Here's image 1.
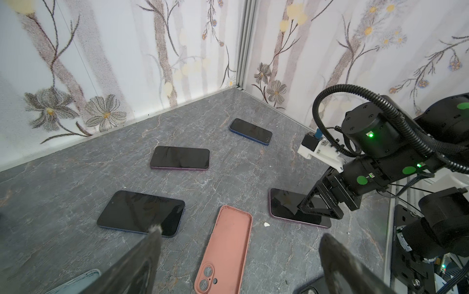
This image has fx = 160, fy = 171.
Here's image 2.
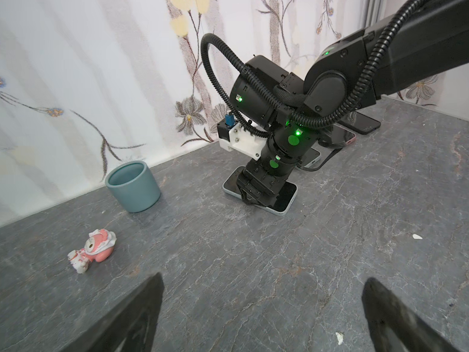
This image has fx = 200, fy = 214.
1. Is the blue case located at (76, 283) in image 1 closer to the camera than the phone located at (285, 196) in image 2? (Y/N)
Y.
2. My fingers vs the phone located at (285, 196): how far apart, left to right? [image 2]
Right by 5 cm.
